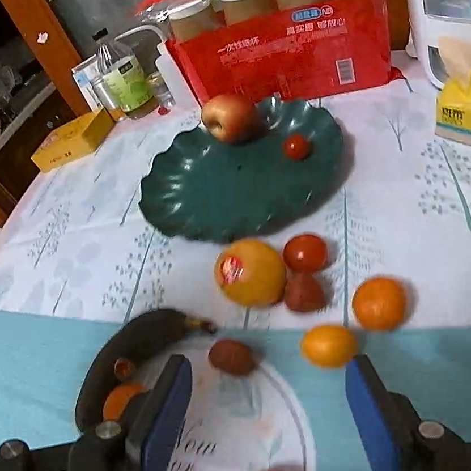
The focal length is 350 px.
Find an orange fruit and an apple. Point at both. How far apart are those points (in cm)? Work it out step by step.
Orange fruit: at (378, 302), depth ≈ 22.3 cm
Apple: at (230, 118), depth ≈ 38.2 cm
Difference in the image plane ≈ 23.5 cm
Depth difference = 38.2 - 22.3 = 15.9 cm
Distance = √(difference in the image plane² + depth difference²) = √(23.5² + 15.9²) = 28.4 cm
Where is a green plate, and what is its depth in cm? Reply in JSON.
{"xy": [202, 189], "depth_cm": 38.9}
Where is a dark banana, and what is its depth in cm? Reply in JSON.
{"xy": [155, 330], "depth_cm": 27.6}
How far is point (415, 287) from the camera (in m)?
0.25
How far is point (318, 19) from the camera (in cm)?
33.4
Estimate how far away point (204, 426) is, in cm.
24.1
